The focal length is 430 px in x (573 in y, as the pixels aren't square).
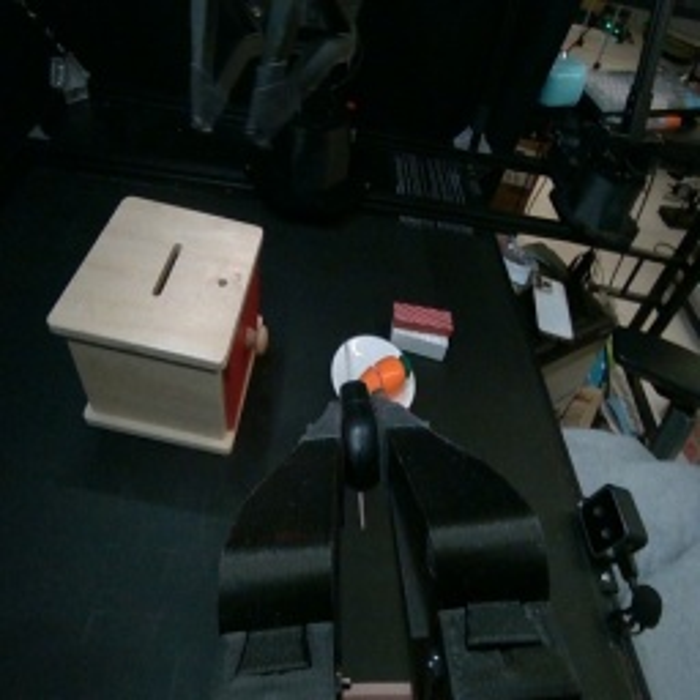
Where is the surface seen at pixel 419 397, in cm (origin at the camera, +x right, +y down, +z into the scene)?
(8.1, 3.9, 50.8)

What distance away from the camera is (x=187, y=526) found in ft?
1.271

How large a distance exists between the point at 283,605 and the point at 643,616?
0.441m

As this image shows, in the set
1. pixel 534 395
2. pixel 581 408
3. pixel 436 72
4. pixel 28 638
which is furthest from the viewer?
pixel 581 408

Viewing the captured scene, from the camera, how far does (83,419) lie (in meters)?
0.424

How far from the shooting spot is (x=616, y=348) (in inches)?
30.02

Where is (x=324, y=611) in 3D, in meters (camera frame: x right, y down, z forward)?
(-0.004, 0.032, 0.070)

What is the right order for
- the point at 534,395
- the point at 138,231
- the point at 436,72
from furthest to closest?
the point at 436,72
the point at 534,395
the point at 138,231

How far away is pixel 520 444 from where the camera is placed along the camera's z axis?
1.631 ft

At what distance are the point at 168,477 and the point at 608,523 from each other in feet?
1.413

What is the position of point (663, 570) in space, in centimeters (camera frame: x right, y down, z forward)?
(41.7, 21.8, 56.7)

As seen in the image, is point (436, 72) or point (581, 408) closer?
point (436, 72)

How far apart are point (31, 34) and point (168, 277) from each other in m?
0.481

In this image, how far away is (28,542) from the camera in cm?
35.9

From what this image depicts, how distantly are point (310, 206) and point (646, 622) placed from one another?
1.747ft

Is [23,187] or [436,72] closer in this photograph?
[23,187]

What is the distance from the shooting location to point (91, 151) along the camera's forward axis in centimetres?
62.8

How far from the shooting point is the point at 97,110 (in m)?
0.705

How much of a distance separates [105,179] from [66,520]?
15.98 inches

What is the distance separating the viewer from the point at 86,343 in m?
0.357

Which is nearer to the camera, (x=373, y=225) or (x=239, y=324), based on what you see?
(x=239, y=324)

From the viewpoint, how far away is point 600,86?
37.62 inches

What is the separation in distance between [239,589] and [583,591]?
1.474ft
